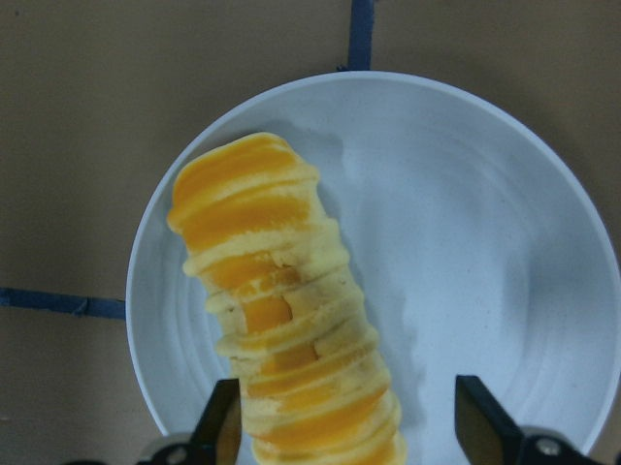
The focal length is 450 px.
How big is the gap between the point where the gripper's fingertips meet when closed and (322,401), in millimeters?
10

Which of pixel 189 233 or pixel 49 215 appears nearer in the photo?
pixel 189 233

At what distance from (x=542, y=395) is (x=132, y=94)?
0.23 m

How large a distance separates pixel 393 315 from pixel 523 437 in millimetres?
91

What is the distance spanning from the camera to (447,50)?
192 mm

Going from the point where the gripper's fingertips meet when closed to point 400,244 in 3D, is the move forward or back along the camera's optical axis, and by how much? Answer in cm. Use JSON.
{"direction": "forward", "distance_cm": 3.8}

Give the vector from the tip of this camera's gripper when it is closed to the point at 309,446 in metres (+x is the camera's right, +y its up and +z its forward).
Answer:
(-0.014, -0.020, 0.006)

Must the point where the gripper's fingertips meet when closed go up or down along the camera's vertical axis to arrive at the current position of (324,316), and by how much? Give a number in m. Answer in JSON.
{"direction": "up", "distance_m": 0.027}

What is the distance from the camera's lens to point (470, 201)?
0.623 feet

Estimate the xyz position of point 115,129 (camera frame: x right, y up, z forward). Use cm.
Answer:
(-10.3, 5.1, 22.9)

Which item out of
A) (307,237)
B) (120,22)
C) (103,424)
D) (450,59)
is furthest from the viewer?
(103,424)

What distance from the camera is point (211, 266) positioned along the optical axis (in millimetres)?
170

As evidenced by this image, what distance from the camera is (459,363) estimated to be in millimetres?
196

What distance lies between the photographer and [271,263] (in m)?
0.17

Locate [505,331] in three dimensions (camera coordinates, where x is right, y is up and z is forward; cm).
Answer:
(8.0, -4.4, 19.1)

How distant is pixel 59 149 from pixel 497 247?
22.4 cm

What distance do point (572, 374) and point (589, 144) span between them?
9.2 cm

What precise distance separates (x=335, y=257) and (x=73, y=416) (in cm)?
18.5

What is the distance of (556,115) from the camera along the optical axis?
184 millimetres

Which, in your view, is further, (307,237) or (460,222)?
(460,222)

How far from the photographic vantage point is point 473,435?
0.455 ft

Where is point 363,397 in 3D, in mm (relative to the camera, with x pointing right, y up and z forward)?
(18, -63, 168)

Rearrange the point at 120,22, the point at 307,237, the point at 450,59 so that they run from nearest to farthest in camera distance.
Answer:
the point at 307,237, the point at 450,59, the point at 120,22

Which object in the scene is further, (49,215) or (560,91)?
(49,215)

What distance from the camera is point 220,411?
12.9 cm

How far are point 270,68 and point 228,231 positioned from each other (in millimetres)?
87

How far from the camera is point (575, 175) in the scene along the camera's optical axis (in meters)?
0.18
